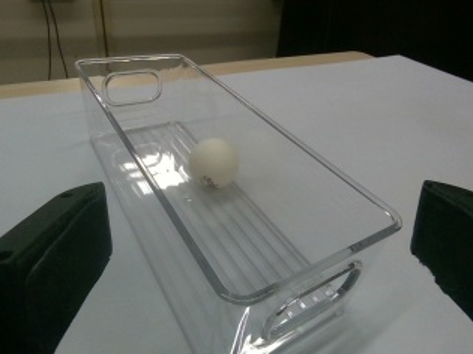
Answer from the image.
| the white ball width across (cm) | 3.8 |
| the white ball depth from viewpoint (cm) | 24.7 |
